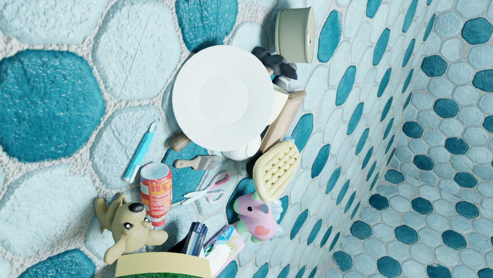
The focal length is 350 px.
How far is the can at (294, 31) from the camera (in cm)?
83.4
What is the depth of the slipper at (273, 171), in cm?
95.7
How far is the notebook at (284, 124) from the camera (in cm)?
99.3
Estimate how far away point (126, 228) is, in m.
0.575
